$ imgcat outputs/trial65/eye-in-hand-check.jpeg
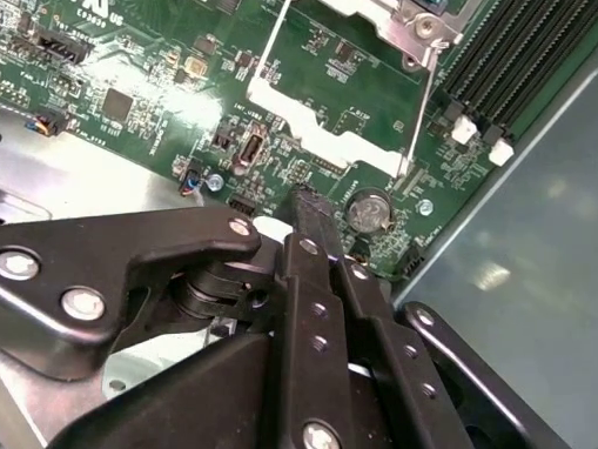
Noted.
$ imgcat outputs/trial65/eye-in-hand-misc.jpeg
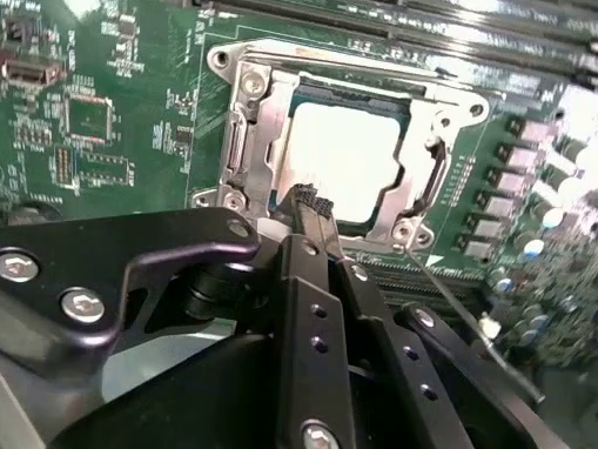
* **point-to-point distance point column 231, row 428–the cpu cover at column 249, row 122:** 12.2 cm
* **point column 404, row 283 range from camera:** 21.2 cm
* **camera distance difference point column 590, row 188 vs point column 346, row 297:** 7.8 cm
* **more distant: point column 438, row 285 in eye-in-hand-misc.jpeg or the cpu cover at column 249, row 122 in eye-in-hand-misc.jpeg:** point column 438, row 285 in eye-in-hand-misc.jpeg
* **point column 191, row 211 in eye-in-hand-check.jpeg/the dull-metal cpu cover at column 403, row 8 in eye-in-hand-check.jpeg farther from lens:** the dull-metal cpu cover at column 403, row 8 in eye-in-hand-check.jpeg
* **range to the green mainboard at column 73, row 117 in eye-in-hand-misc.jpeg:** 16.7 cm
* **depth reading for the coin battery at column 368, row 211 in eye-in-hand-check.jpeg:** 22.2 cm
